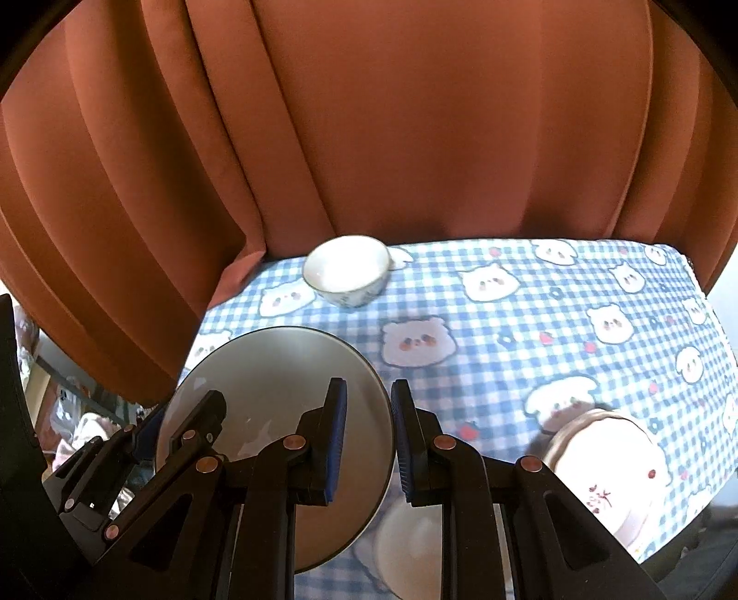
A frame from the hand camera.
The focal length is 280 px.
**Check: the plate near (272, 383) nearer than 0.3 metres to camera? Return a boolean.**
true

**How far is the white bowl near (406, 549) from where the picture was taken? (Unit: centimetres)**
21.2

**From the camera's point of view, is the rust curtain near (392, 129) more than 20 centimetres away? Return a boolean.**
true

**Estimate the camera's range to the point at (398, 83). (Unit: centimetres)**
27.0

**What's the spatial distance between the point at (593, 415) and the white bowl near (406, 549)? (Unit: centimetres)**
24.3

